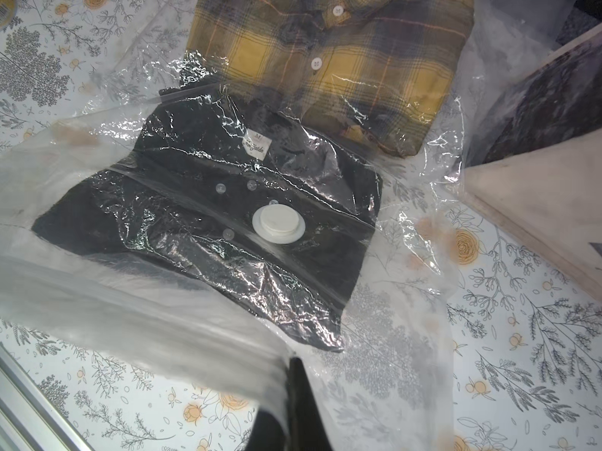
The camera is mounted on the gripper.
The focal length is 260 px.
Input: The spot at column 470, row 236: more than 55 cm from the lens or not? (yes/no)
Output: No
Input: The spot at column 499, row 434: more than 63 cm from the lens or not? (yes/no)
Output: No
Input: The spot at column 246, row 144: more than 70 cm from the lens or not? (yes/no)
Output: No
Input: The spot at column 351, row 228: more than 63 cm from the lens or not? (yes/no)
Output: No
Input: The spot at column 160, row 62: more than 80 cm from the lens or not? (yes/no)
Output: No
Input: The spot at column 514, row 97: more than 18 cm from the lens or not? (yes/no)
Output: Yes
Input: Tell me the distance from the viewpoint to the spot at column 71, row 360. Answer in cm. Leave out the unit.
Output: 29.1
